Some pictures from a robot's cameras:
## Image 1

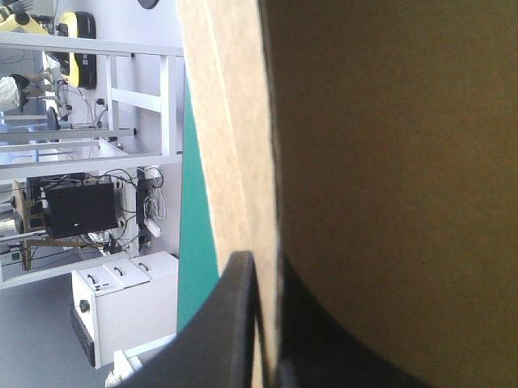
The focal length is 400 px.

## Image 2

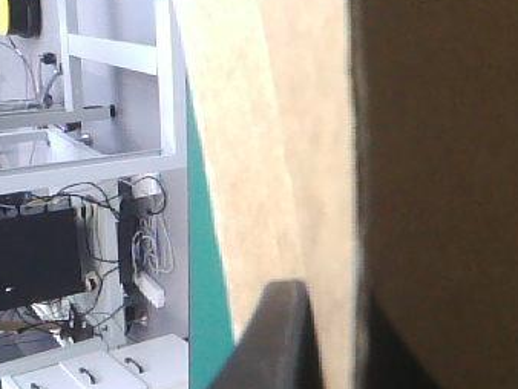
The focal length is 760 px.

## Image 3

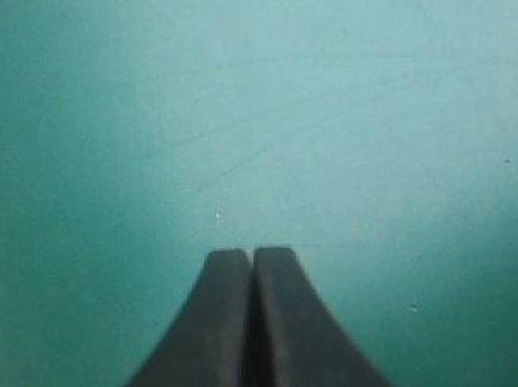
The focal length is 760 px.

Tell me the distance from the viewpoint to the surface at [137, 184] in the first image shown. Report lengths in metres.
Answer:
2.49 meters
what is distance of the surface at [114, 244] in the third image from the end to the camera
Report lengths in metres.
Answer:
2.70 meters
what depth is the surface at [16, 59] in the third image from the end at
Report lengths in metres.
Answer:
3.71 meters
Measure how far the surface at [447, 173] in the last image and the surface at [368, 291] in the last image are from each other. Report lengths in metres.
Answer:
0.06 meters
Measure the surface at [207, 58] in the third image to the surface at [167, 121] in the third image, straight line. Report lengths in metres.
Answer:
0.03 meters
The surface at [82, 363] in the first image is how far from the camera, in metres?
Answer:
2.28 meters
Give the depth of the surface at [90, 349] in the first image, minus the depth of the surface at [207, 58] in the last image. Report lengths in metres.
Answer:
1.54 meters
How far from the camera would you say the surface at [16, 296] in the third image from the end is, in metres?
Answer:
2.69 meters
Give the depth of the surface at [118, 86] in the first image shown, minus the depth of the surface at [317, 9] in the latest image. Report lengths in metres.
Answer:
2.52 meters
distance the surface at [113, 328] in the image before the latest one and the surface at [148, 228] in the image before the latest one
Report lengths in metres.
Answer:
0.37 meters
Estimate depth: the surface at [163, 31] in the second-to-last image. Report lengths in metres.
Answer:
2.04 meters
